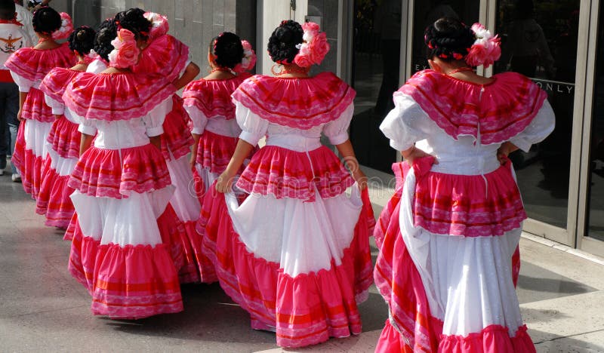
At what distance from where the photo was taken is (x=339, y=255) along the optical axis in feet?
17.4

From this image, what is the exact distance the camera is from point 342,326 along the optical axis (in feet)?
16.9

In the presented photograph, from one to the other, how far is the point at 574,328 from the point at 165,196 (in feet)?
9.23

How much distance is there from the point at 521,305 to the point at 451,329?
1554 millimetres

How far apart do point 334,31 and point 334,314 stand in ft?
17.1

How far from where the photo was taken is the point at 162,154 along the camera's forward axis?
5.88 m

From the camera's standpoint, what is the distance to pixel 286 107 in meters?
5.05

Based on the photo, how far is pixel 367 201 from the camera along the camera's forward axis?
18.8 ft

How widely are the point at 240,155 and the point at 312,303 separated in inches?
40.9

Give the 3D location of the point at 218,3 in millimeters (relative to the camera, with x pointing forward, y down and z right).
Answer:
(10953, -2298, -1106)

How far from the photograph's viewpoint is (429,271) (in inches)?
169

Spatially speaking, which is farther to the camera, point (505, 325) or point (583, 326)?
point (583, 326)

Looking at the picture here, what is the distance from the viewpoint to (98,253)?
548 cm

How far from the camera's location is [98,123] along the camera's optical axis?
5457 millimetres

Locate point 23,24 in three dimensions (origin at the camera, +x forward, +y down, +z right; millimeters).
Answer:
(9703, -1787, -3277)

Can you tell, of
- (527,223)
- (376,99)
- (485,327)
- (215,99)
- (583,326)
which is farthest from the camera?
(376,99)

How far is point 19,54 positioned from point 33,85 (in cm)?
34

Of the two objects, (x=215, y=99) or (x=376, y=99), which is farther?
(x=376, y=99)

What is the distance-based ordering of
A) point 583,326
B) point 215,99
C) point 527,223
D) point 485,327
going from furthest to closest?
1. point 527,223
2. point 215,99
3. point 583,326
4. point 485,327

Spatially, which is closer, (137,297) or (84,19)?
(137,297)

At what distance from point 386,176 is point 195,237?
3596mm

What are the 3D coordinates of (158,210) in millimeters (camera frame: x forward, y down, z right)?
(5680, 236, -989)

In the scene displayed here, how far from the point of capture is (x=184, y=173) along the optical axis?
631cm
